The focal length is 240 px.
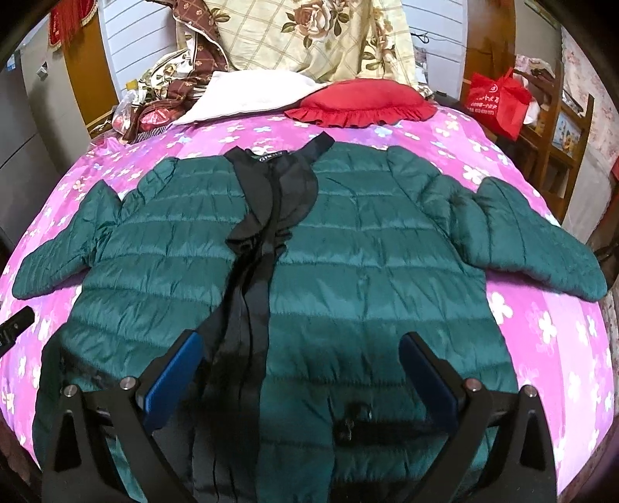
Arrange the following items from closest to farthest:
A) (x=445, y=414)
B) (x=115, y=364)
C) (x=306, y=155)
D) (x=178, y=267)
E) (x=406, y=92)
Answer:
1. (x=445, y=414)
2. (x=115, y=364)
3. (x=178, y=267)
4. (x=306, y=155)
5. (x=406, y=92)

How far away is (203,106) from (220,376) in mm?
699

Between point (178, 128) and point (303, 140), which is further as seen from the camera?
point (178, 128)

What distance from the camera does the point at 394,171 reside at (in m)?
0.284

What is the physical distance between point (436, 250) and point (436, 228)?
0.032 m

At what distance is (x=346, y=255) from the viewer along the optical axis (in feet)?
0.686

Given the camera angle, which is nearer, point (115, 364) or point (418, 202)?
point (115, 364)

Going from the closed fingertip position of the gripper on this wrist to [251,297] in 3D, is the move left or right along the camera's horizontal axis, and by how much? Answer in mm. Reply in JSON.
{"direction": "left", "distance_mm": 39}

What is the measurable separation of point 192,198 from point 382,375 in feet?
0.965

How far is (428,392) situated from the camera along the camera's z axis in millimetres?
74

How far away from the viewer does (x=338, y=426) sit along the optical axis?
0.121 metres

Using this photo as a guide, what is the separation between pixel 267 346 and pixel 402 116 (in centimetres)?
62.7

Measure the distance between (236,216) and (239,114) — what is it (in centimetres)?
47.6

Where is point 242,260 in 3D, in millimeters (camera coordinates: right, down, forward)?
(-50, -4, 203)

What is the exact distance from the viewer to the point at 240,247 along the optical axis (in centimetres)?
22.0

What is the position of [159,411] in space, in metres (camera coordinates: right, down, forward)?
(-0.049, 0.052, 0.061)

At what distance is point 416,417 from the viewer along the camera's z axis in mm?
118

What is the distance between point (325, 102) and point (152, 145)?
503mm

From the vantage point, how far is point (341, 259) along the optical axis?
0.208 metres

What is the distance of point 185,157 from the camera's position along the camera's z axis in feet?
1.428

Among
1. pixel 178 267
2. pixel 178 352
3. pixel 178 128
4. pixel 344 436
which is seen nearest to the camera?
pixel 178 352

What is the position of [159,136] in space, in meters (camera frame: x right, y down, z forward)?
(-0.455, -0.415, 0.589)

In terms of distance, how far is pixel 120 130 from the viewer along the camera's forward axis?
68.4cm

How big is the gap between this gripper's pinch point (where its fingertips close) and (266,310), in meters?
0.056

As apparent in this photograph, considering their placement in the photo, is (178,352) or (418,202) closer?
(178,352)

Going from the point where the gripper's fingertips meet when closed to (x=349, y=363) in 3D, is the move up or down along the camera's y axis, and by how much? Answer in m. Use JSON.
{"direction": "down", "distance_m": 0.031}

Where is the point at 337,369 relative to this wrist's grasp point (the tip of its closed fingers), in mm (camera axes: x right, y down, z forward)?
(24, 33, 17)
